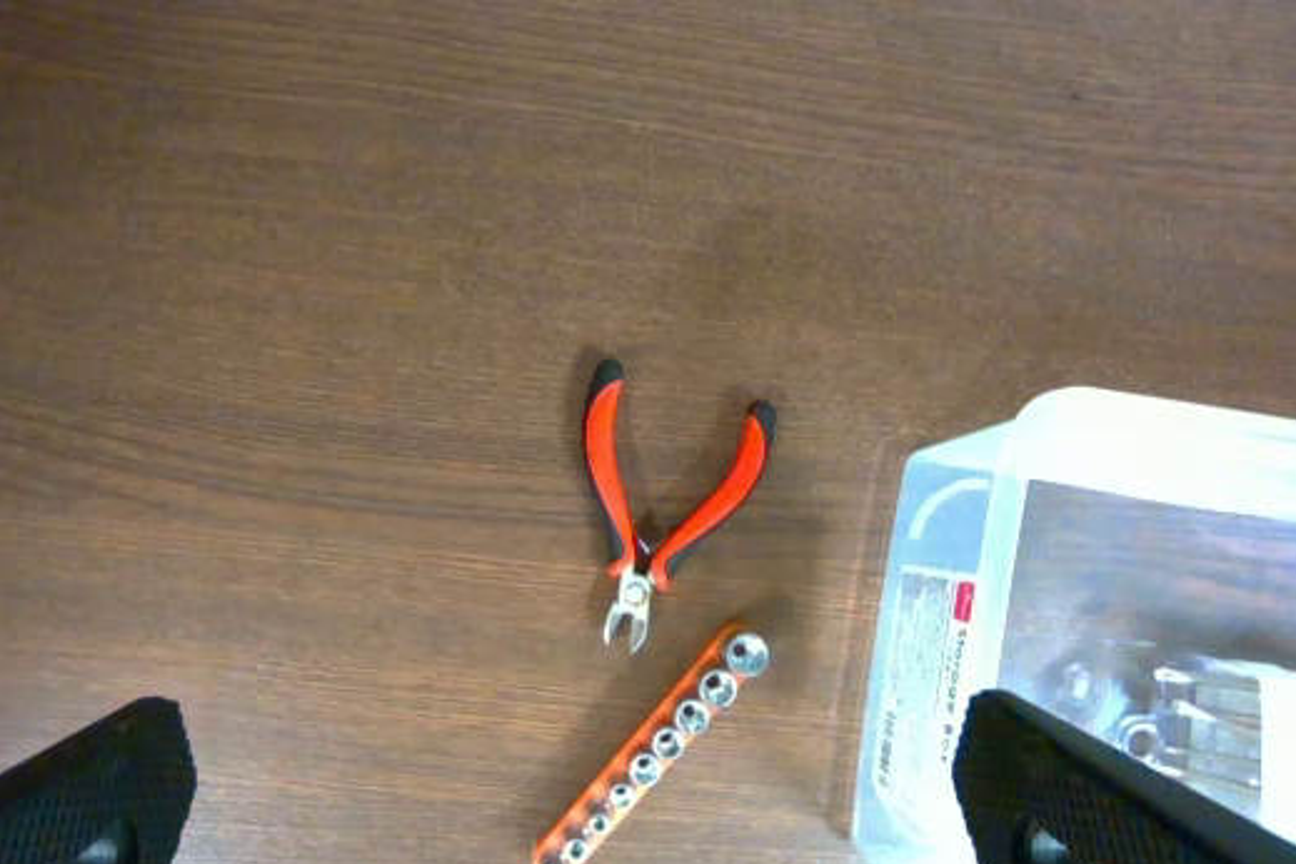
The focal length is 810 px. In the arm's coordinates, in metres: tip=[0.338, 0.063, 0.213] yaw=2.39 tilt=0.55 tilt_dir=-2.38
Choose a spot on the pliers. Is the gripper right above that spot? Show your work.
Pliers: pixel (645, 565)
Spot straight below the gripper: (557, 591)
Gap right in the picture ~ 0.034 m
Gap up in the picture ~ 0.011 m
Picture right, in the arm's axes = (cos(yaw), sin(yaw)) = (cos(2.39), sin(2.39)) = (-0.731, 0.683)
Picture up, in the arm's axes = (-sin(yaw), cos(yaw)) = (-0.683, -0.731)
Move = gap right * picture right + gap up * picture up = 0.034 * (-0.731, 0.683) + 0.011 * (-0.683, -0.731) = (-0.032, 0.015) m
Goal = tip + move = (0.338, 0.063) + (-0.032, 0.015) = (0.306, 0.078) m
Length of the move = sqrt((-0.032)**2 + 0.015**2) = 0.035 m
Lined up (within 0.02 m)? 0.035 >= 0.02, so no
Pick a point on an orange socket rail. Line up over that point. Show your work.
Orange socket rail: pixel (573, 827)
Spot straight below the gripper: (557, 591)
Gap right in the picture ~ 0.007 m
Gap up in the picture ~ -0.088 m
Picture right, in the arm's axes = (cos(yaw), sin(yaw)) = (cos(2.39), sin(2.39)) = (-0.731, 0.683)
Picture up, in the arm's axes = (-sin(yaw), cos(yaw)) = (-0.683, -0.731)
Move = gap right * picture right + gap up * picture up = 0.007 * (-0.731, 0.683) + (-0.088) * (-0.683, -0.731) = (0.055, 0.069) m
Goal = tip + move = (0.338, 0.063) + (0.055, 0.069) = (0.393, 0.132) m
Length of the move = sqrt(0.055**2 + 0.069**2) = 0.088 m
Already lined up (within 0.02 m)? 0.088 >= 0.02, so no
